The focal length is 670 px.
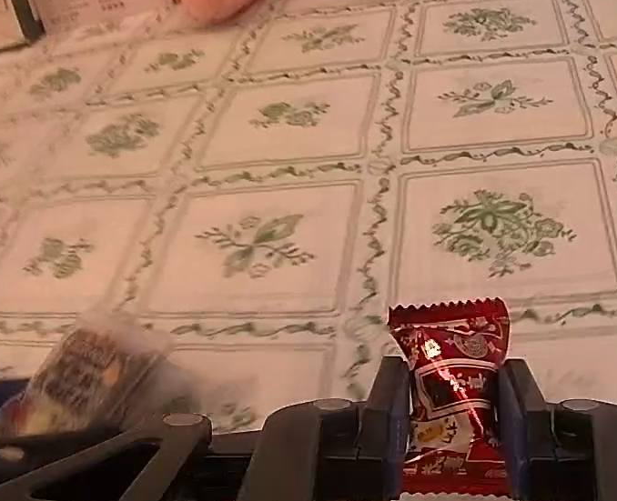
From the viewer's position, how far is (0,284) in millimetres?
307

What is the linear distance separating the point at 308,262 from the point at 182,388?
7.0cm

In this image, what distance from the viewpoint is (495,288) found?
232mm

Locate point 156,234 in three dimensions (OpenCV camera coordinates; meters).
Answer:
(-0.069, -0.007, 0.303)

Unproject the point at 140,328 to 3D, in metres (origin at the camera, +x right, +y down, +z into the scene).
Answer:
(-0.067, 0.031, 0.262)

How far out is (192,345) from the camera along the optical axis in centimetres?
24.9

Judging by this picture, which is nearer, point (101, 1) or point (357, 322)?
point (357, 322)

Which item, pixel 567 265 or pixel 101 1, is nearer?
pixel 567 265

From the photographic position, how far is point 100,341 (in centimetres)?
21.7

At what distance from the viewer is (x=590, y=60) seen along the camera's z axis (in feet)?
1.044

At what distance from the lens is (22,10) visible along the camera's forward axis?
528 mm

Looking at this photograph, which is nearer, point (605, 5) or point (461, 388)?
point (461, 388)

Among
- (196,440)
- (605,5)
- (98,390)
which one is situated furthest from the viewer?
(605,5)

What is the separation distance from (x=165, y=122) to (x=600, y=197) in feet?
0.769

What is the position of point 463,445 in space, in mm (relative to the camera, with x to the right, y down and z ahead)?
(29, 38, 126)

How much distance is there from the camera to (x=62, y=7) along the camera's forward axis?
537mm

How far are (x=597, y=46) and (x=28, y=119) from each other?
35.8 centimetres

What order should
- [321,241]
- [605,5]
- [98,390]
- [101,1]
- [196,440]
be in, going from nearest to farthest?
[196,440] < [98,390] < [321,241] < [605,5] < [101,1]

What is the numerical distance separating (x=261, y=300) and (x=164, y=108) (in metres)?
0.173

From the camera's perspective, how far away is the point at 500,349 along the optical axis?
138 mm

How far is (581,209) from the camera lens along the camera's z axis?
0.248 metres

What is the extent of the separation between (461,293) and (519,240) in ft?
0.107

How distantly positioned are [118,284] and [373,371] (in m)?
0.123
